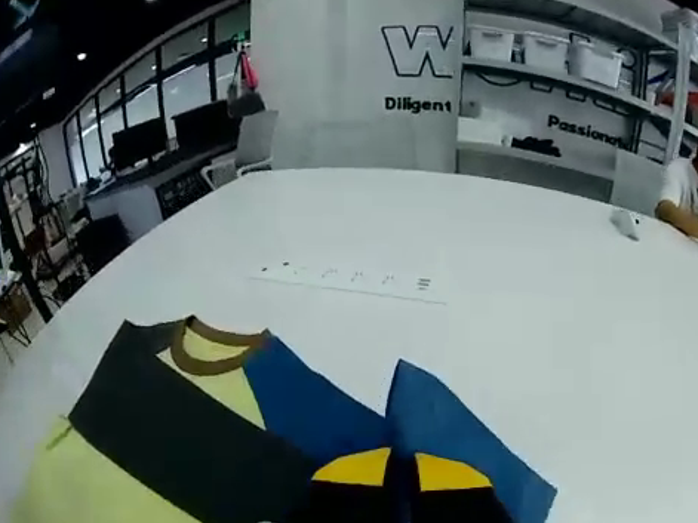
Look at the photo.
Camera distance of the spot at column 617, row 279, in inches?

~14.2 in

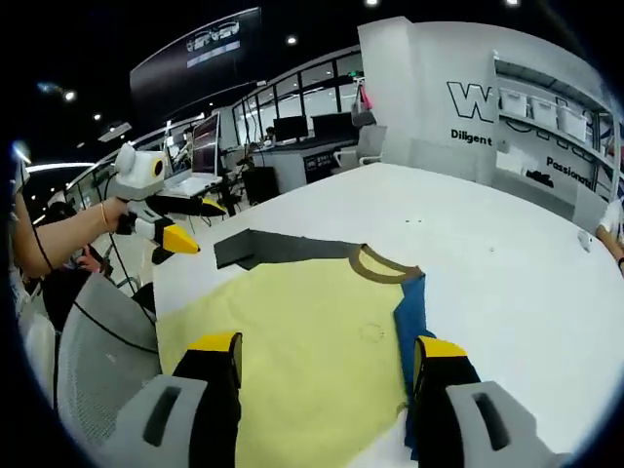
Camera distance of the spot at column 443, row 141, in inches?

~78.9 in

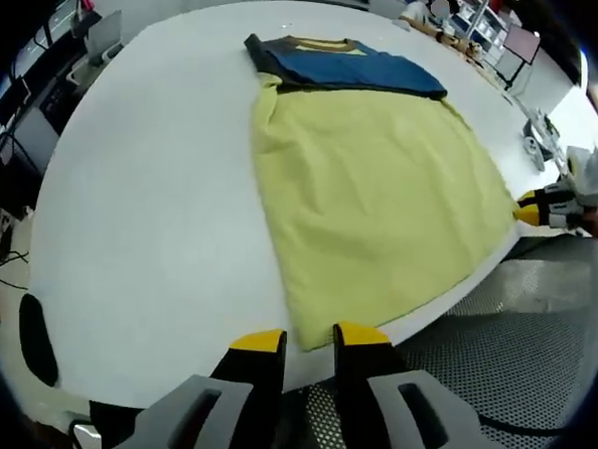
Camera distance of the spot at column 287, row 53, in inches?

~9.7 in

